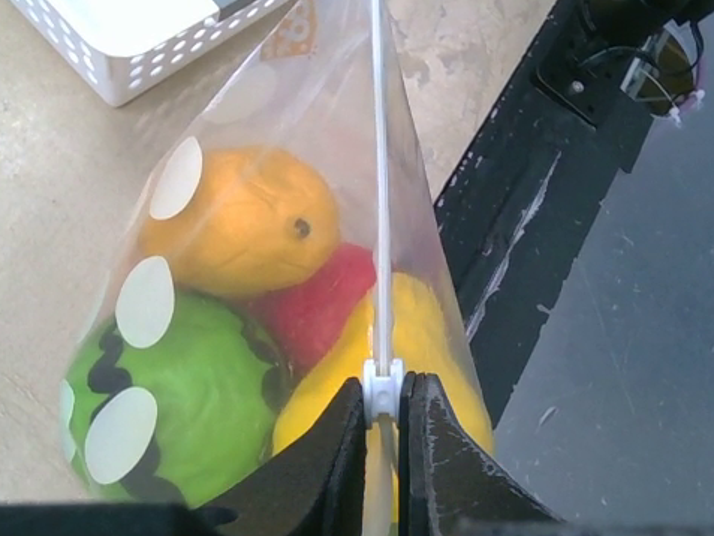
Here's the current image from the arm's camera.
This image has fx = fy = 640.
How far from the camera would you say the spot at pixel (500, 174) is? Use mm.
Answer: about 469 mm
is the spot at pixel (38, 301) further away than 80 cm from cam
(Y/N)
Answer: N
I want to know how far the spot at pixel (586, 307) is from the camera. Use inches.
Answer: about 18.2 in
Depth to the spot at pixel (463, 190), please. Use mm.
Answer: about 457 mm
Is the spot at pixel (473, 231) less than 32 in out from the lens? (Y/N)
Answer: Y
